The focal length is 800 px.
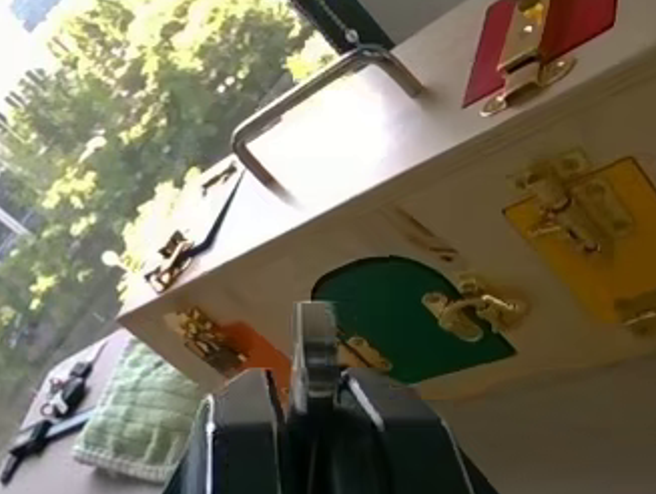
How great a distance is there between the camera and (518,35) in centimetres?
29.0

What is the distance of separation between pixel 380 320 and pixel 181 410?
0.221 metres

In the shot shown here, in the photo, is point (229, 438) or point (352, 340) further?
point (352, 340)

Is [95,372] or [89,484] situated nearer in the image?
[89,484]

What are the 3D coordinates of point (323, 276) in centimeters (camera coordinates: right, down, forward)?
(-0.2, 1.3, 33.5)

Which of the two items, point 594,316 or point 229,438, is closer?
point 229,438

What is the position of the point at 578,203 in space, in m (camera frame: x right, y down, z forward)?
(0.080, -0.013, 0.274)

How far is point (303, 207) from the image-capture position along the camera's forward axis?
328 millimetres

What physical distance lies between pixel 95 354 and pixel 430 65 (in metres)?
0.529

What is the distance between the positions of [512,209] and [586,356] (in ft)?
0.272

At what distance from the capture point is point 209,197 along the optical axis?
1.374 feet

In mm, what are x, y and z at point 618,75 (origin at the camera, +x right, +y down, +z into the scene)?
(81, -47, 245)

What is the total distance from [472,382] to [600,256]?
9.9 cm

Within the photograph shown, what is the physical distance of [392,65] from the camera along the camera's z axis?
1.050 feet

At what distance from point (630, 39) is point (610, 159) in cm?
3.4

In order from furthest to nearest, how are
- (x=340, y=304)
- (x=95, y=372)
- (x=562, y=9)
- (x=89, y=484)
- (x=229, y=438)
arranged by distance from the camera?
(x=95, y=372), (x=89, y=484), (x=340, y=304), (x=562, y=9), (x=229, y=438)

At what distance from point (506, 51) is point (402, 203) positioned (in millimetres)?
61

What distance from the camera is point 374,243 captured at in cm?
31.4

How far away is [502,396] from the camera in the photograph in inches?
14.30

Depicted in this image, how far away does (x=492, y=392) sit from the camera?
1.196 ft

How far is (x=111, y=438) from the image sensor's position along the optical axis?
1.862 ft

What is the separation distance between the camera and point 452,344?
1.134 feet

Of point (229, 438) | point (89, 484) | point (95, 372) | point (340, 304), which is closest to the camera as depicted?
point (229, 438)
